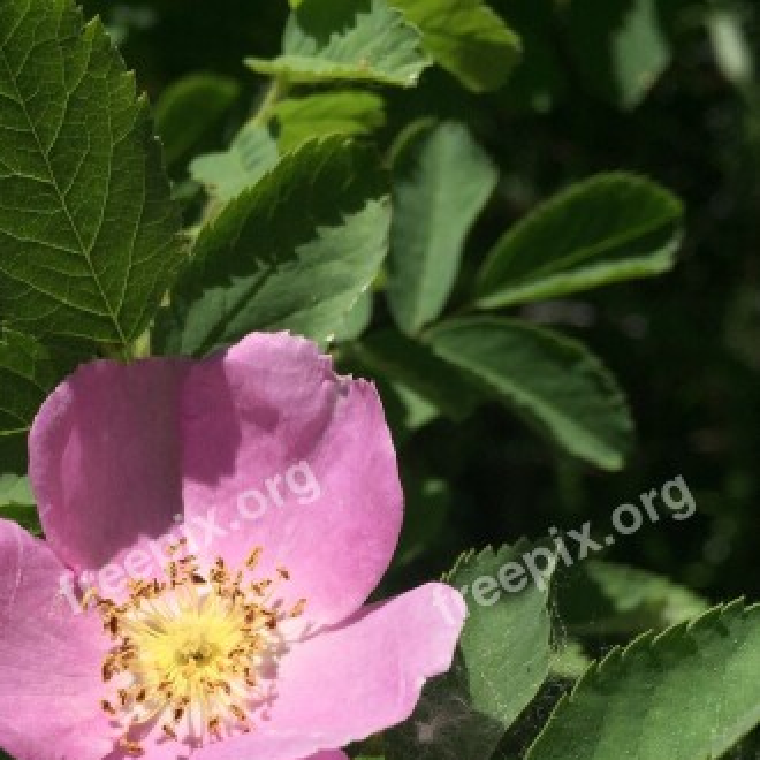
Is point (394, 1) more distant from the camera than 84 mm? Yes.
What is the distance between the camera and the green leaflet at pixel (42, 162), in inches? Close to 7.2 in.
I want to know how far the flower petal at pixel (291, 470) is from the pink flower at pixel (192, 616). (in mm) roughly 19 mm
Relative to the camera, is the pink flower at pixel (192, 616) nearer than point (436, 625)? No.
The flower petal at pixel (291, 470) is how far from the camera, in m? Looks like 0.199 m.
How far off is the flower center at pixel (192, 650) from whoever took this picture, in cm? Around 20.8 cm.
